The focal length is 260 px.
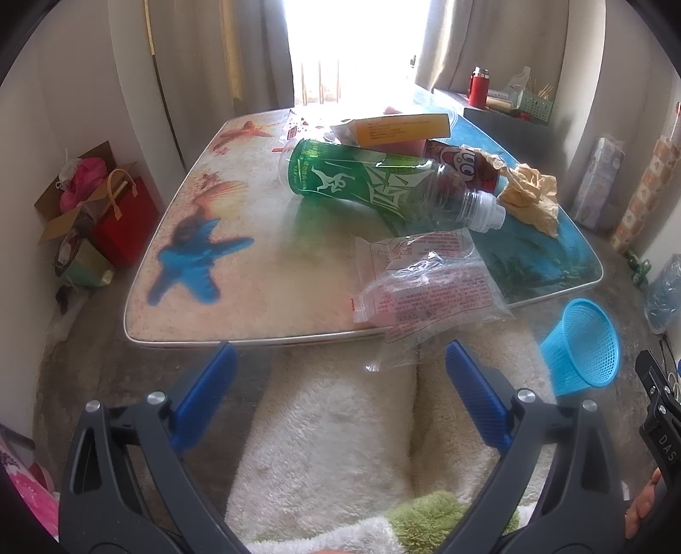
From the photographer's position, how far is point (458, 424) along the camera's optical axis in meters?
0.158

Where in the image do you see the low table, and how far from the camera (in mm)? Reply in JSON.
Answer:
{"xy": [238, 307], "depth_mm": 208}

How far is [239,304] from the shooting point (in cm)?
20.9

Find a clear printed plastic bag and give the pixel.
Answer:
[425, 290]

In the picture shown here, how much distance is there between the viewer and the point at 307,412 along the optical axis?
177mm

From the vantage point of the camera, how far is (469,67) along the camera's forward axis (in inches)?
36.16

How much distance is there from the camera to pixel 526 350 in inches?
7.41

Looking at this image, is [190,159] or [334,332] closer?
[334,332]

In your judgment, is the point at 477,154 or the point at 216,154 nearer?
the point at 477,154

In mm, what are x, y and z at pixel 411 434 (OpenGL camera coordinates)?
(55, -131, -177)

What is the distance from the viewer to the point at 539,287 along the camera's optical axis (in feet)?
0.695

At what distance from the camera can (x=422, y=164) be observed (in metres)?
0.221

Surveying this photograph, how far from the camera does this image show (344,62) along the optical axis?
5.442ft

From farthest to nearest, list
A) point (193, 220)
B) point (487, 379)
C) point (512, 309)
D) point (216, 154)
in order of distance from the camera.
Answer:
1. point (216, 154)
2. point (193, 220)
3. point (512, 309)
4. point (487, 379)

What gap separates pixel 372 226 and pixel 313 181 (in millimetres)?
76

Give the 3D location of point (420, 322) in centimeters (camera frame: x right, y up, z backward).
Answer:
(5.8, -3.8, -18.9)

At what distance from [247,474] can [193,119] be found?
1.397 meters

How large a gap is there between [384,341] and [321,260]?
9.3cm

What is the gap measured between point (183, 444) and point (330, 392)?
0.140 metres

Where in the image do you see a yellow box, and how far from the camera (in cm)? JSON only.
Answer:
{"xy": [404, 127], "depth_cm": 24.1}

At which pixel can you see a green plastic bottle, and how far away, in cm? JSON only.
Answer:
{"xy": [365, 183], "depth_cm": 23.5}

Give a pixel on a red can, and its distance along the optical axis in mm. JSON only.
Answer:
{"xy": [463, 164], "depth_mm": 254}
